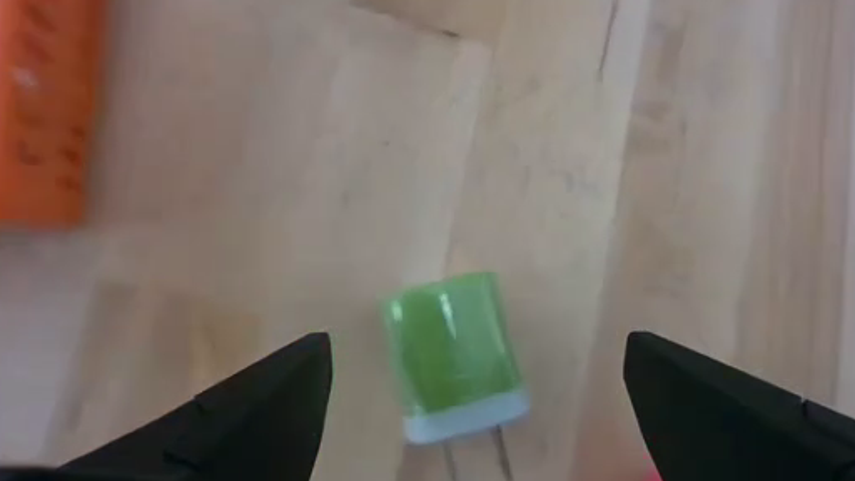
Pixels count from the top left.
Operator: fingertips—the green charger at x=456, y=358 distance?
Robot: Approximately 0.9 cm
